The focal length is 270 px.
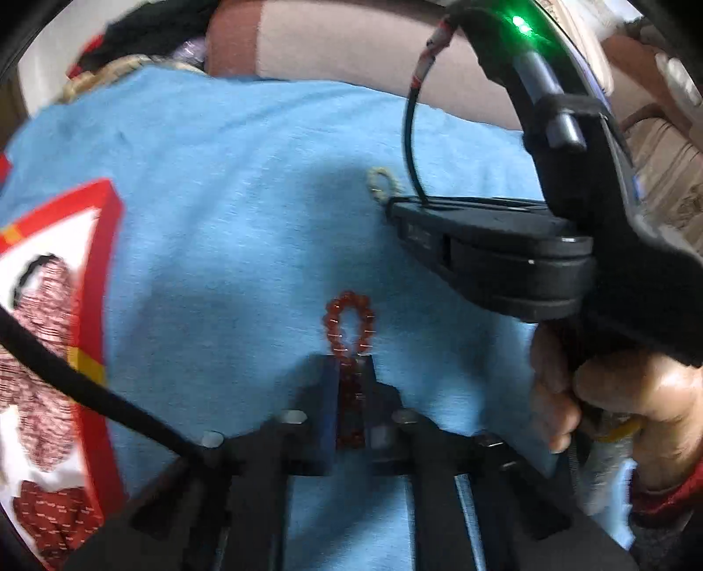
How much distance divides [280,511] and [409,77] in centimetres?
48.1

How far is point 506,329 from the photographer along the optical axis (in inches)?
5.77

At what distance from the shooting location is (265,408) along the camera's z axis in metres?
0.106

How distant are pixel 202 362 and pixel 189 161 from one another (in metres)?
0.157

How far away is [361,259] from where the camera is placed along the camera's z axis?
152mm

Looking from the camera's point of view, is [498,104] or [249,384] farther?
[498,104]

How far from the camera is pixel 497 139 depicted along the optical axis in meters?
0.307

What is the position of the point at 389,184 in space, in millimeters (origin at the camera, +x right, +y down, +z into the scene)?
(31, -82, 191)

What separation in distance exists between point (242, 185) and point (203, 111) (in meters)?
0.153

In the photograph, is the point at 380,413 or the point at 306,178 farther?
the point at 306,178

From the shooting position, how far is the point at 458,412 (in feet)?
0.382

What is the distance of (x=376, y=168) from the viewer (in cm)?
19.7

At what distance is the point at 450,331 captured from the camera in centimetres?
13.9

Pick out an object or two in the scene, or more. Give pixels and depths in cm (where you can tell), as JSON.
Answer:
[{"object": "blue cloth", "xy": [241, 211], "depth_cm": 15.0}, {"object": "red-rimmed white tray", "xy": [94, 281]}, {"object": "red bead bracelet", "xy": [349, 323]}]

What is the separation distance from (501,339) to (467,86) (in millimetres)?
420

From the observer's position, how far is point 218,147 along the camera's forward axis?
0.582ft

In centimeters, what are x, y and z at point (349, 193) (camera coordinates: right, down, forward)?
(0.0, -6.9, 17.7)
